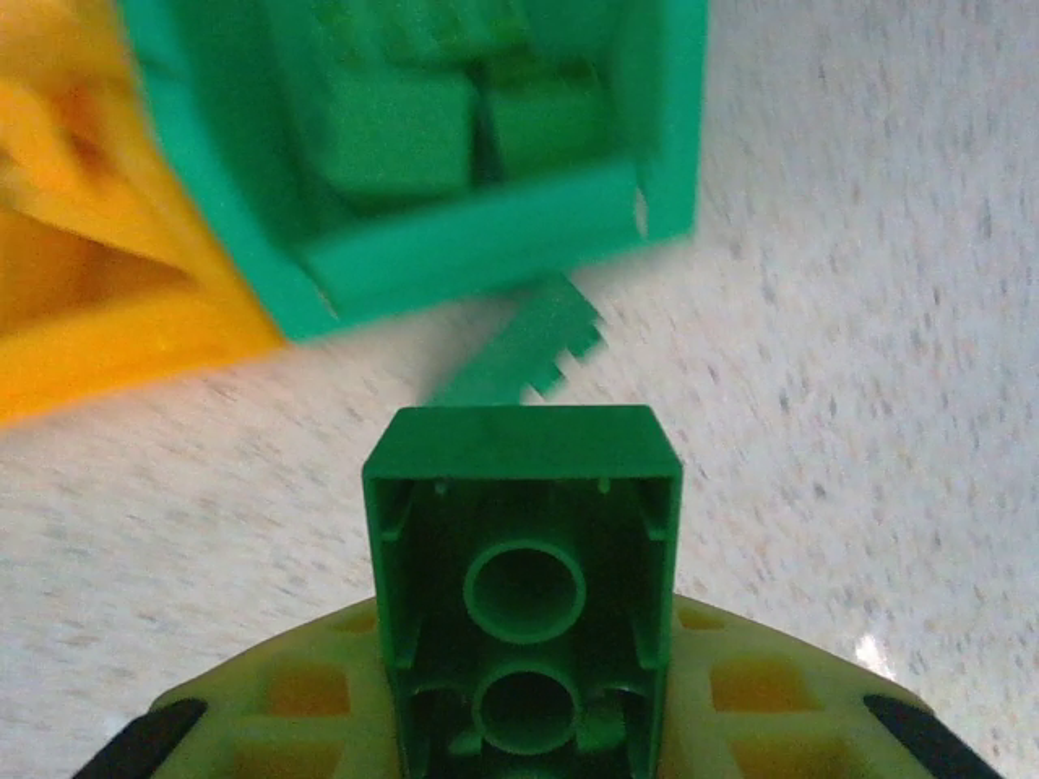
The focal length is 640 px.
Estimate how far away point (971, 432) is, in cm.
20.8
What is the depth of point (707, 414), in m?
0.210
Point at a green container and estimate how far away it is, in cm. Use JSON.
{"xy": [351, 142], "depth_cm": 17.5}
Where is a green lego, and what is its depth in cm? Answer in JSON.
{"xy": [525, 523], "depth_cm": 6.5}
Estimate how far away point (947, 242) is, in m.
0.207
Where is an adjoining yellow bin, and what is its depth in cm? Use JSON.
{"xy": [164, 312], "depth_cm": 17.2}
